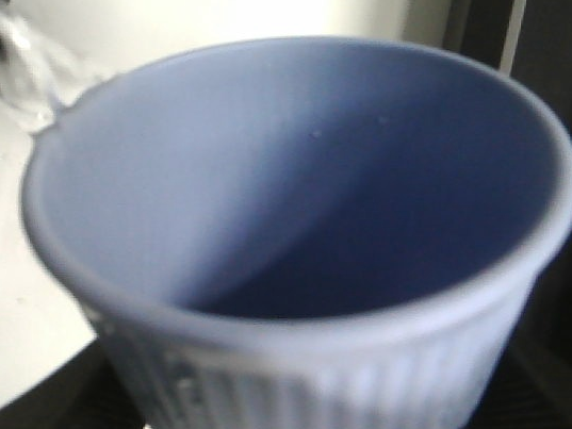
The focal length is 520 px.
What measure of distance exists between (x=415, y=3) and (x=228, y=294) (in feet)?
0.940

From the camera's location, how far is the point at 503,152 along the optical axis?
8.7cm

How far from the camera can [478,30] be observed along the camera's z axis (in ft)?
0.908

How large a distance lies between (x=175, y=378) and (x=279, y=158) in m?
0.067

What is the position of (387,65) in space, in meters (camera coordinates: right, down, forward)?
(0.021, -0.031, 0.105)

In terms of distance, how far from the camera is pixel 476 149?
9.4 cm

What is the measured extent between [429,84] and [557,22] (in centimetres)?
26.4

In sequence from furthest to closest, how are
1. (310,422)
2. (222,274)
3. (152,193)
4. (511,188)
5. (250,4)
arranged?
(250,4)
(222,274)
(152,193)
(511,188)
(310,422)

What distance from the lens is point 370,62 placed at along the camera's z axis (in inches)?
4.19

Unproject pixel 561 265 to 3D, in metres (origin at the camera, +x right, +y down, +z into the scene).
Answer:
(0.168, 0.031, 0.314)

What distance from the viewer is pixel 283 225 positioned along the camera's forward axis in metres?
0.129

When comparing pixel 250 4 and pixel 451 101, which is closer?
pixel 451 101

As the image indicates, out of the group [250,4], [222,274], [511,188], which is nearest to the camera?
[511,188]

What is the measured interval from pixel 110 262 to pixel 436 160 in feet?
0.215

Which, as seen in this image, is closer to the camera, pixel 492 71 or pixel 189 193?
pixel 492 71

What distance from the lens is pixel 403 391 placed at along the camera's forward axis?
0.061m

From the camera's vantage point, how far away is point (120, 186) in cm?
9.9

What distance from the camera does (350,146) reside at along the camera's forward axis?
0.382 ft

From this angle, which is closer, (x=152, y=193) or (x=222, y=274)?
(x=152, y=193)

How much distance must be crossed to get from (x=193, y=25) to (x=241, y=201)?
26.3cm

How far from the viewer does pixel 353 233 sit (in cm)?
12.7

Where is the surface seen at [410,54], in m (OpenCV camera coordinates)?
(0.025, -0.032, 0.102)
